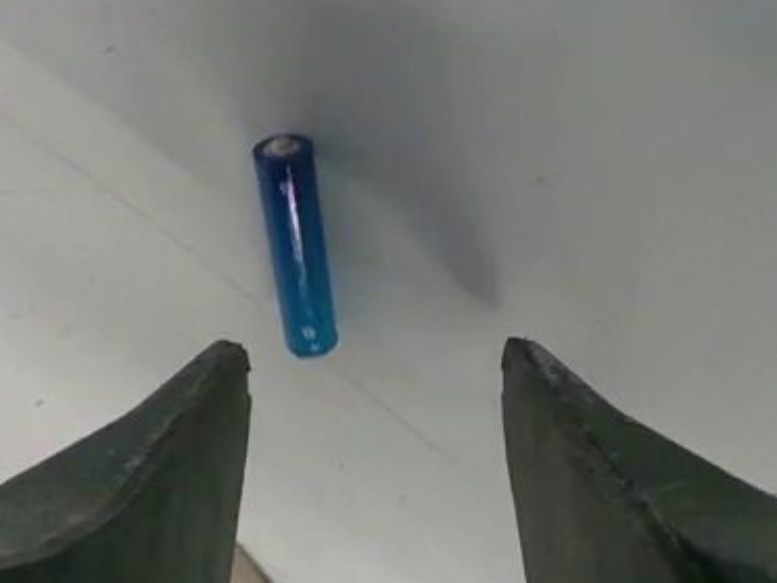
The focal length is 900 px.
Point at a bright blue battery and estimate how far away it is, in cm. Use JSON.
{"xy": [285, 151], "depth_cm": 15.1}
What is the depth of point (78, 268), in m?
0.204
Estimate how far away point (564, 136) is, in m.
0.134
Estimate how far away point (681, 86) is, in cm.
12.3
